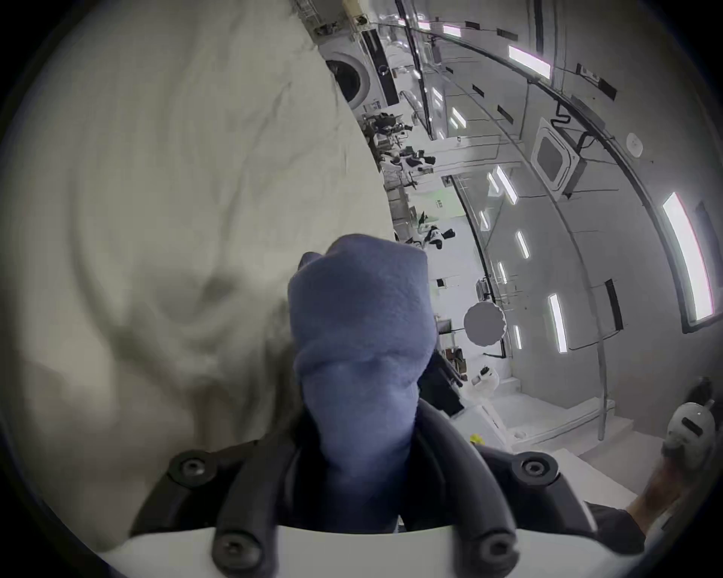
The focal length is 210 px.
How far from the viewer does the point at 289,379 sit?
0.546ft

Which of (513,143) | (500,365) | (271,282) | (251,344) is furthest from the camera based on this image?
(500,365)

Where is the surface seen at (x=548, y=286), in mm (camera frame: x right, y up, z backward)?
(5820, 97, -5067)

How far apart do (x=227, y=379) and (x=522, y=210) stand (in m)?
8.143

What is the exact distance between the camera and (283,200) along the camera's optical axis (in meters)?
0.188

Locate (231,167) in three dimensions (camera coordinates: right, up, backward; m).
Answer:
(-0.097, 0.091, -0.123)

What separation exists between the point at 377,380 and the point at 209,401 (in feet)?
0.347

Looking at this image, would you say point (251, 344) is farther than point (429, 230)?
No

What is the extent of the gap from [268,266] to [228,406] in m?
0.109

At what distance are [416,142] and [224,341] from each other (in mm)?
7850

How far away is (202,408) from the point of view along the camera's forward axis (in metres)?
0.087

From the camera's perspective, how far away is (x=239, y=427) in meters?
0.107

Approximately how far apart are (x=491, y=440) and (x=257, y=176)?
0.389 meters

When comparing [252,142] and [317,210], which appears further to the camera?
[317,210]

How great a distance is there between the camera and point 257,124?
0.480ft

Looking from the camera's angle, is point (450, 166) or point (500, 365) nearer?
point (450, 166)

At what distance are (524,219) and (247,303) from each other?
8078mm

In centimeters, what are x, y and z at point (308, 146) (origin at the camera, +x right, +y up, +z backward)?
(-7.4, 19.8, -24.9)

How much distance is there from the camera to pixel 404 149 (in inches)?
186.46

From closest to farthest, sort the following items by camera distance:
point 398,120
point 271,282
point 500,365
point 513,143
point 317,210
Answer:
1. point 271,282
2. point 317,210
3. point 513,143
4. point 398,120
5. point 500,365

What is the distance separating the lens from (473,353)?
7884mm

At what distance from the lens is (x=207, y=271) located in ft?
0.354

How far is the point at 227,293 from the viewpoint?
12.2 centimetres
